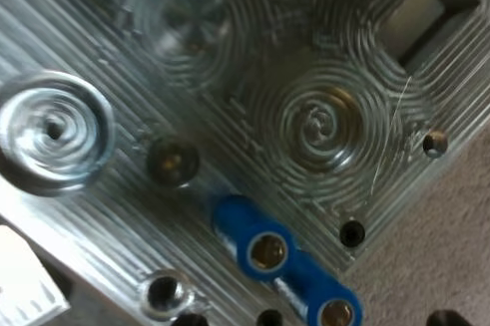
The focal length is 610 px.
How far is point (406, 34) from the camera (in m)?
0.225
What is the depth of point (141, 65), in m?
0.199
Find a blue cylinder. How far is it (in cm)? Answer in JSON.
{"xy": [260, 244], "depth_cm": 17.6}
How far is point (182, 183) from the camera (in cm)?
21.0
